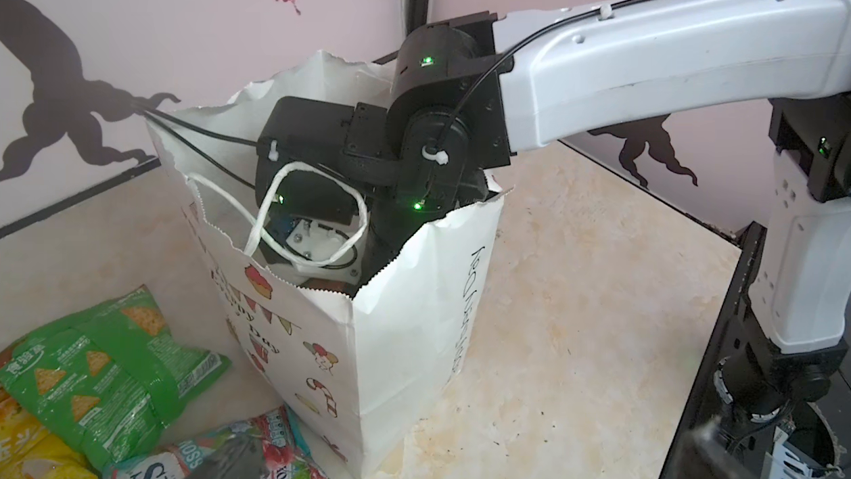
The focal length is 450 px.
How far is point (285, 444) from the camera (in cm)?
40.1
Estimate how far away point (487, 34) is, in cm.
25.6
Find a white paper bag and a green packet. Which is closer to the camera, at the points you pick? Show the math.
White paper bag: at (358, 360), depth ≈ 26.5 cm
Green packet: at (101, 373), depth ≈ 38.8 cm
Depths: 26.5 < 38.8
Answer: white paper bag
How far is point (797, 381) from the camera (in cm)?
41.5
